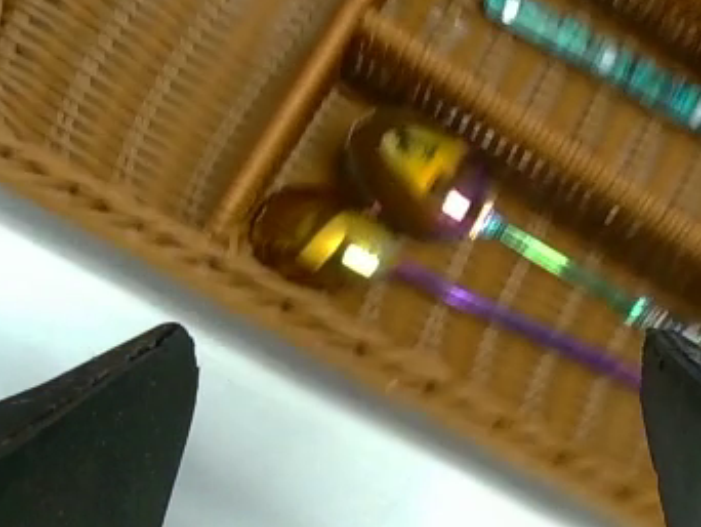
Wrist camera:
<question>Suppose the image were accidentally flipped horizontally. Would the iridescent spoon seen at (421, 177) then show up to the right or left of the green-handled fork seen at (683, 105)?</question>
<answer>Right</answer>
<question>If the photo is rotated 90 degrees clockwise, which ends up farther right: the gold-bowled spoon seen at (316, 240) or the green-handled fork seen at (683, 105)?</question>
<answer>The green-handled fork</answer>
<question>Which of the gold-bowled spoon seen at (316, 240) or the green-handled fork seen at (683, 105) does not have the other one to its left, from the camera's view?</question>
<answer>The gold-bowled spoon</answer>
